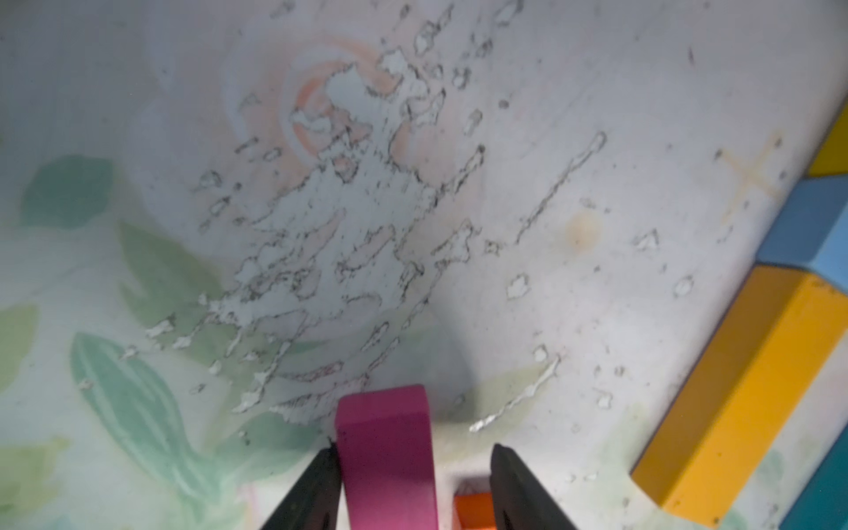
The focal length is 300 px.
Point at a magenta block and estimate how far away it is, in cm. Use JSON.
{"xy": [384, 442], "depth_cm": 8.8}
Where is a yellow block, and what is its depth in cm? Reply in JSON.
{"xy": [675, 468], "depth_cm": 10.8}
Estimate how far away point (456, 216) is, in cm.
9.2
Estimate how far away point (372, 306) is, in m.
0.094
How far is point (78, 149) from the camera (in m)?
0.076
